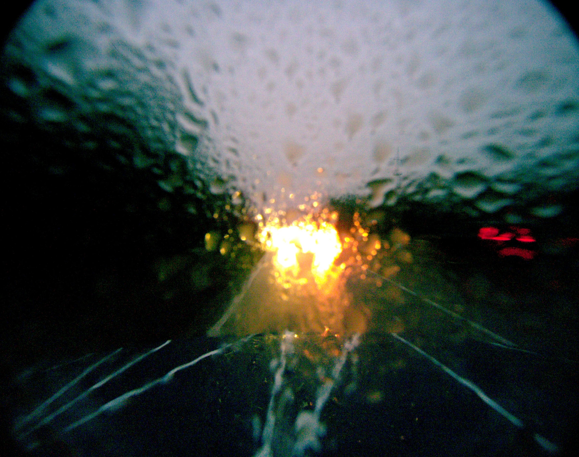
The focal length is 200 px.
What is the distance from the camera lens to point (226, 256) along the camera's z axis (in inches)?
522

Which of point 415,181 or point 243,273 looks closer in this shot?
point 243,273

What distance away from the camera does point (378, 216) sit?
1577 inches

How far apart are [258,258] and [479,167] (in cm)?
2725

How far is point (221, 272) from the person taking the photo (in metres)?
8.05

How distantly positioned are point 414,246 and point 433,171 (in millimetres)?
54070

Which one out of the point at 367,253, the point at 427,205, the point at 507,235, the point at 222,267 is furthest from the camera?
the point at 427,205

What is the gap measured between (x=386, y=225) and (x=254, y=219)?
953 inches

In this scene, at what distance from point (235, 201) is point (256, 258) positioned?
55.9 feet

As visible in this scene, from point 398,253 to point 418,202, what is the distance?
74.2 ft

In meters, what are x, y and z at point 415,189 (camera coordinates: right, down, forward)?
(18.77, -6.22, 30.56)

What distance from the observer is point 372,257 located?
985 cm

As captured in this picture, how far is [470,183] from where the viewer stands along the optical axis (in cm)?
2196

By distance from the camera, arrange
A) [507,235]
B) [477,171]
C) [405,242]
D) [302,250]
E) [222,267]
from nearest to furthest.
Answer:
[507,235], [222,267], [302,250], [405,242], [477,171]

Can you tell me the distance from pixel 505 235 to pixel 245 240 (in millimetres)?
28216

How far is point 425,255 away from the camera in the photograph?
9.74 meters

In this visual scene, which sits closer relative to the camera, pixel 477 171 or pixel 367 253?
pixel 367 253

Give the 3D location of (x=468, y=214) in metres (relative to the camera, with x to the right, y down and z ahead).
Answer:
(20.86, -1.87, 23.80)

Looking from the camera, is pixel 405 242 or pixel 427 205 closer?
pixel 405 242

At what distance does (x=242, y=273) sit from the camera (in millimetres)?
8004

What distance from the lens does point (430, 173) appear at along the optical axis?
183 feet

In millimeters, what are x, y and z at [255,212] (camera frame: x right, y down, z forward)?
(-6696, -3530, 38877)

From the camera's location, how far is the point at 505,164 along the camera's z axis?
28.7m
